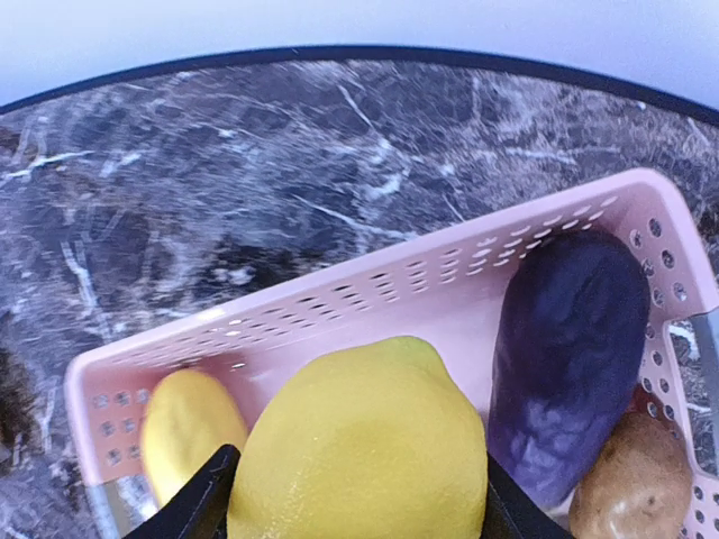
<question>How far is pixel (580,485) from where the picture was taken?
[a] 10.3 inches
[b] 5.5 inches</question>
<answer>b</answer>
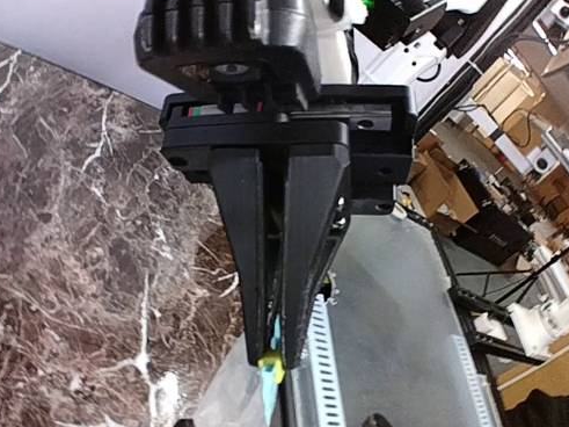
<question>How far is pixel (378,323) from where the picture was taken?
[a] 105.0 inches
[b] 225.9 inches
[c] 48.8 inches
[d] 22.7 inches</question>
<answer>d</answer>
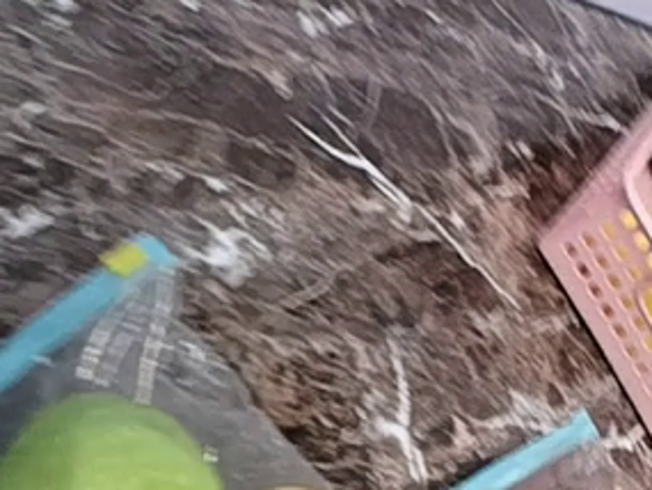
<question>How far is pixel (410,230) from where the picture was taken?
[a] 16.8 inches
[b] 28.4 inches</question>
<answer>a</answer>
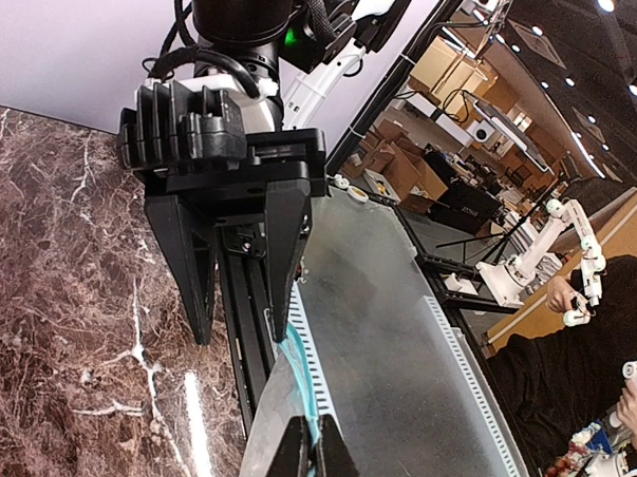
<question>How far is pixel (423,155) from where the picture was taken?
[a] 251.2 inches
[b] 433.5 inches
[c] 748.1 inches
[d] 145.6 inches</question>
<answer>d</answer>
